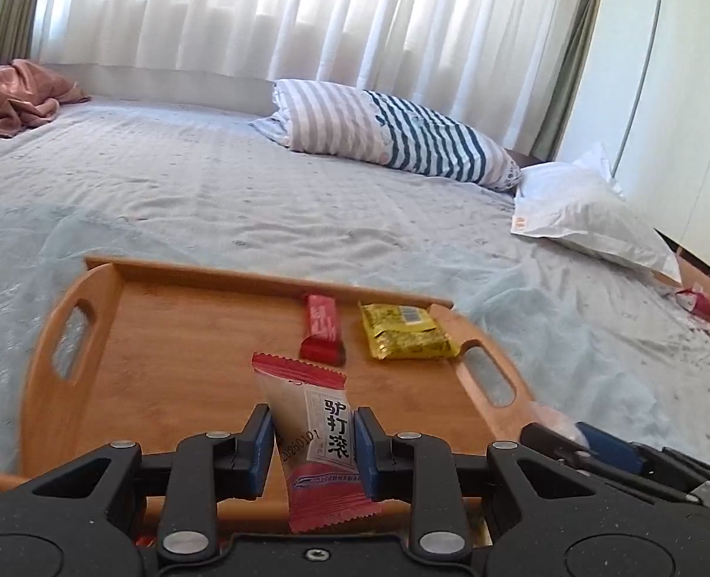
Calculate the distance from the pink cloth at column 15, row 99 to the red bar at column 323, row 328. That's roughly 102.6 centimeters.
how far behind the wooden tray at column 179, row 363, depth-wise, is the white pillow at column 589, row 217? Around 71.0 centimeters, I think.
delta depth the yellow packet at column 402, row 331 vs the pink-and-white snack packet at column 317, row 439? It's 26.2 centimeters farther away.
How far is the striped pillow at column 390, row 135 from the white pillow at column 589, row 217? ~63.4 centimeters
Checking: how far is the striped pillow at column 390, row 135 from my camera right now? Approximately 128.6 centimeters.
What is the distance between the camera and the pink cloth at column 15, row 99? 76.0 centimeters, roughly.
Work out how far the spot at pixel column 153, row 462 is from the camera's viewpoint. It's 8.7 centimeters away.
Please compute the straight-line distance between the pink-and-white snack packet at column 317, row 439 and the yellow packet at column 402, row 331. 26.7 centimeters or so.
